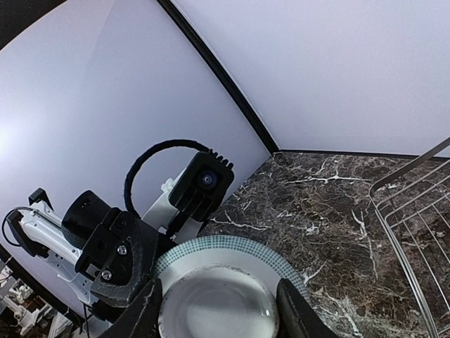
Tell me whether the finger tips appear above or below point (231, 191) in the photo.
below
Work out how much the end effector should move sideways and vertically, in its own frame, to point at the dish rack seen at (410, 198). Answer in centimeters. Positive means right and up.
[35.1, -11.0]
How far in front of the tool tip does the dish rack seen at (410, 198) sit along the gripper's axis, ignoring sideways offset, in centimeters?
22.7
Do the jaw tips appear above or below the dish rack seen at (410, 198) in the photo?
below
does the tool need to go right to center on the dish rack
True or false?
true
